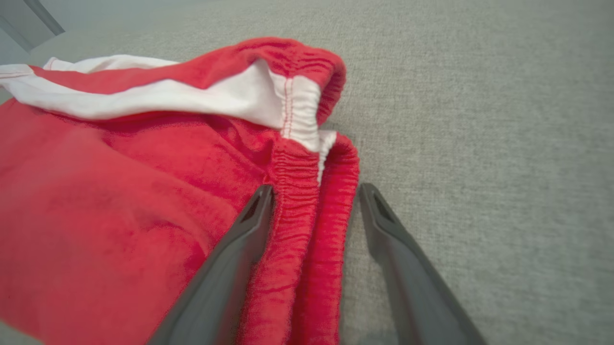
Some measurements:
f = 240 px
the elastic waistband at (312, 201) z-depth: 0.091m
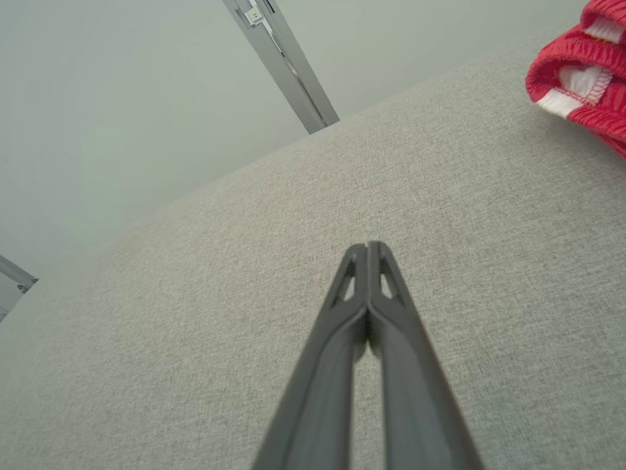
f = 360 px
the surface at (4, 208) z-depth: 0.974m
